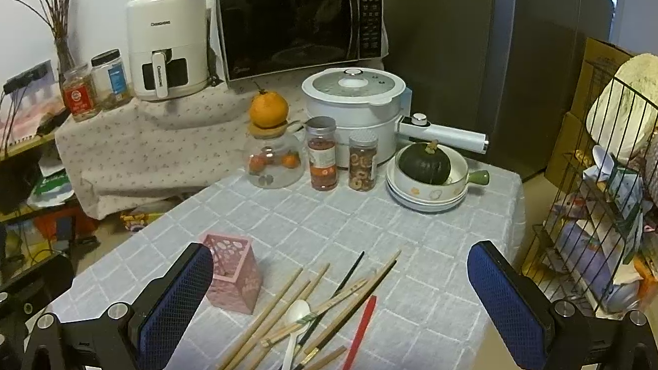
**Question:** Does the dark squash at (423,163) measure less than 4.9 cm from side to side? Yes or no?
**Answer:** no

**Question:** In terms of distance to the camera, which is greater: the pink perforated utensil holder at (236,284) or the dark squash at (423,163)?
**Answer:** dark squash

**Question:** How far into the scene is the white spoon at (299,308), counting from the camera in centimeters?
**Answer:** 39.9

